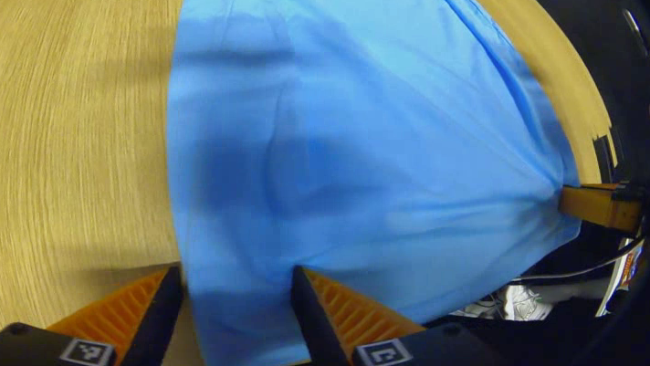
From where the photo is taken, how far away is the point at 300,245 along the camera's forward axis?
0.152 metres

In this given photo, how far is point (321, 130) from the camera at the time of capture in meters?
0.169

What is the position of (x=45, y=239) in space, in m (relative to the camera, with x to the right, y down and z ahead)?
(-0.157, 0.046, 0.110)

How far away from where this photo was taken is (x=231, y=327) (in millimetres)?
134

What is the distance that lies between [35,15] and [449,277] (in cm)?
42.2

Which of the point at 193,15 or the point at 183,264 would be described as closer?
the point at 183,264

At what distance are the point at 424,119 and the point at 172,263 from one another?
188mm

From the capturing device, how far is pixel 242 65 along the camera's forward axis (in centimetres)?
16.2

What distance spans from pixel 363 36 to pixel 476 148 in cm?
12.7

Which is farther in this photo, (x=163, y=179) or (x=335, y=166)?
(x=335, y=166)

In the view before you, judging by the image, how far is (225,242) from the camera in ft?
0.457

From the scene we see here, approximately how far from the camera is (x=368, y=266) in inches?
6.37

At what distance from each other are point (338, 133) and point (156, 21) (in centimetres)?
16.1

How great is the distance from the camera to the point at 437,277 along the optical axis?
0.567 feet

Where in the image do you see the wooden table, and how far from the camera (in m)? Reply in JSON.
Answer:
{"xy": [36, 120], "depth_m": 0.116}

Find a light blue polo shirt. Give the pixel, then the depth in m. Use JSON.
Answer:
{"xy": [355, 92], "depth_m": 0.182}

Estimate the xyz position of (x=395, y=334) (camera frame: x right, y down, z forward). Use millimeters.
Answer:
(31, 63, 93)

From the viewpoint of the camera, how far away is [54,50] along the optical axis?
0.126 metres
